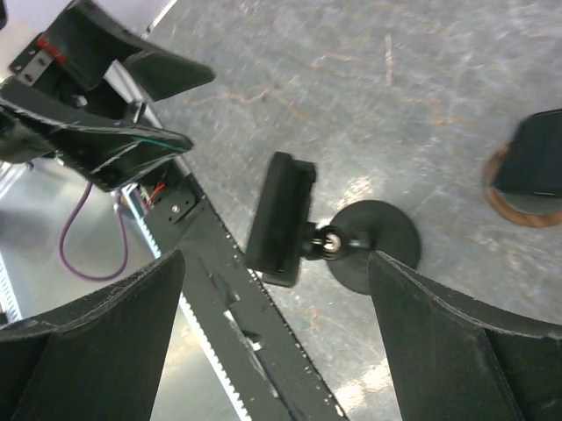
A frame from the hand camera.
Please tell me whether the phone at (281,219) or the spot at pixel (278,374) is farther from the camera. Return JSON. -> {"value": "spot at pixel (278,374)"}
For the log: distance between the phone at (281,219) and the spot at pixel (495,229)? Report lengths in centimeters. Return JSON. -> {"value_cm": 27.4}
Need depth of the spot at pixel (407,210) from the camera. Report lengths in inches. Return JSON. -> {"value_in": 15.7}
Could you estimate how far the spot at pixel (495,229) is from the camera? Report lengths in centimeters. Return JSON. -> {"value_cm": 36.1}
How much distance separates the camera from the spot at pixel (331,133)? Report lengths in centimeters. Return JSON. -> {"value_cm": 45.0}
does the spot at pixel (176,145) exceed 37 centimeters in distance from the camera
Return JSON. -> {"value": false}
